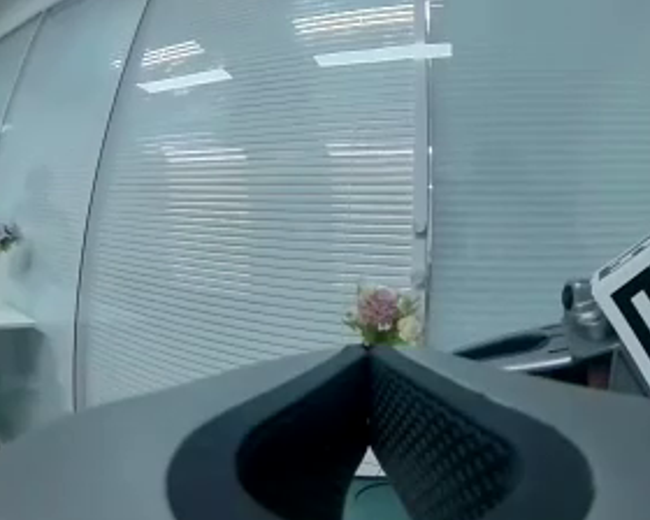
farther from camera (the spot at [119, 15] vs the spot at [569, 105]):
The spot at [119, 15]
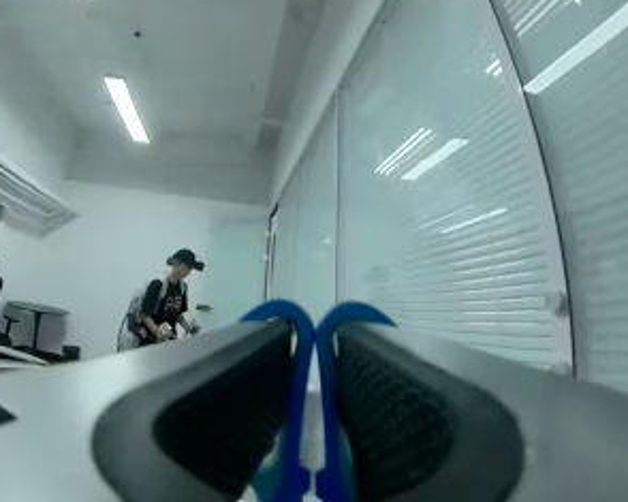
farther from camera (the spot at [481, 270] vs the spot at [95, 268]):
The spot at [95, 268]
